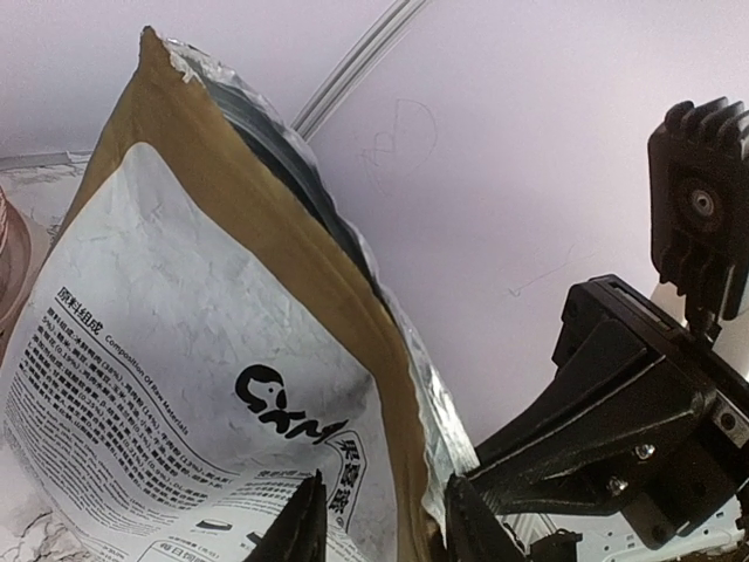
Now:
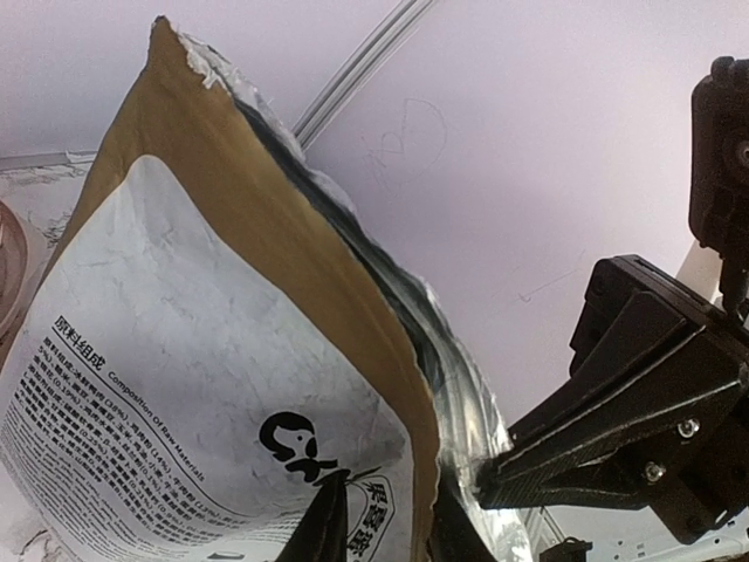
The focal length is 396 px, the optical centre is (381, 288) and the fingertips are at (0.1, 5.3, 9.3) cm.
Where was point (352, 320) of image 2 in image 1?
[314, 274]
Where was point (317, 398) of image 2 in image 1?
[285, 351]
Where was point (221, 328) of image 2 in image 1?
[202, 290]
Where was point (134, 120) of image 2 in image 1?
[128, 113]
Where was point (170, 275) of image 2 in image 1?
[159, 246]
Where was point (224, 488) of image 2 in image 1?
[205, 441]
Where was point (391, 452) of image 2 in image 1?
[354, 403]
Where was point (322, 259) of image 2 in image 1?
[283, 220]
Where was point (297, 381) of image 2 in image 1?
[267, 335]
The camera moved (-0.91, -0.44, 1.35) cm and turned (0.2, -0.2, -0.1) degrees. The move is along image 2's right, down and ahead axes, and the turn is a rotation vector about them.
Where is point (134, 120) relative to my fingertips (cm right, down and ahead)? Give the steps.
In image 1: (128, 113)
Lens distortion: too large to triangulate
Depth by eye ≈ 7.4 cm
Right of the camera ≈ -5.8 cm
Down from the camera ≈ -3.9 cm
From the fingertips = (right, down, depth) − fingertips = (-5.8, -3.9, 7.4) − (0.1, 5.3, 9.3) = (-5.9, -9.2, -1.9) cm
Would closing now pinch that exact spot? no
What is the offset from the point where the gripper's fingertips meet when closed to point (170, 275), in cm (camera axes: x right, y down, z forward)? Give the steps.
In image 1: (159, 246)
Lens distortion: too large to triangulate
Depth by eye ≈ 8.6 cm
Right of the camera ≈ -5.1 cm
Down from the camera ≈ -0.3 cm
From the fingertips = (right, down, depth) − fingertips = (-5.1, -0.3, 8.6) − (0.1, 5.3, 9.3) = (-5.2, -5.6, -0.7) cm
Would closing now pinch that exact spot? no
